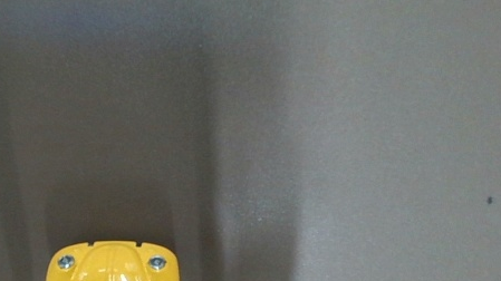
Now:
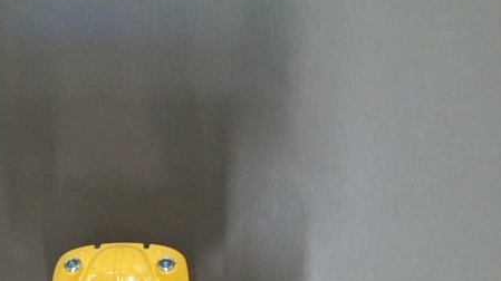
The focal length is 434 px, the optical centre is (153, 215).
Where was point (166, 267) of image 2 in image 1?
moved
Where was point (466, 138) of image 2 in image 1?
out of view
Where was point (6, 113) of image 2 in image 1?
out of view
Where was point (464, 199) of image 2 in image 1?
out of view
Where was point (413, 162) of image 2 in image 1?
out of view
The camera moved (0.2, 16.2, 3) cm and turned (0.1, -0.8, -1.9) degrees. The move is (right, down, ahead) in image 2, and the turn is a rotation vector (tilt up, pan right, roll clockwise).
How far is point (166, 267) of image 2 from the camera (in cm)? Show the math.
In image 1: it moved, so can't triangulate
Estimated depth ≈ 13.8 cm
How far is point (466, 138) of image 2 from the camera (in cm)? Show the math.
In image 1: out of view, so can't triangulate
Estimated depth ≈ 14.4 cm
